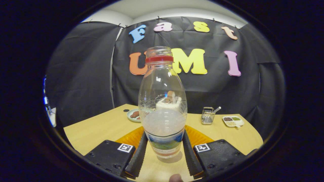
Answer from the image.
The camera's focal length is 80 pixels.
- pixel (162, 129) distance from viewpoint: 3.4 inches
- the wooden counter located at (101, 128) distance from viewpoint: 14.3 inches
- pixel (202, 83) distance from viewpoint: 25.4 inches
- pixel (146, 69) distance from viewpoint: 31.8 inches
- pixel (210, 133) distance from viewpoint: 13.6 inches
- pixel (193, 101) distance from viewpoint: 27.0 inches
